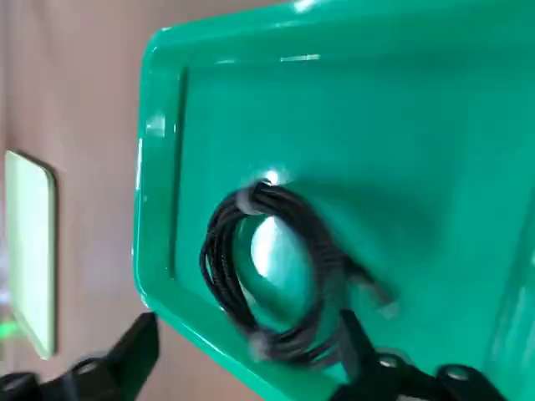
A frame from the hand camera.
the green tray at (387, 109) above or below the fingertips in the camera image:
above
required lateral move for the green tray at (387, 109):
right
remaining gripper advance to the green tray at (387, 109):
49 mm
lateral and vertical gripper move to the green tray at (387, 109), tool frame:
79 mm to the right and 105 mm up
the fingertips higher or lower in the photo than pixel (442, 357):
higher
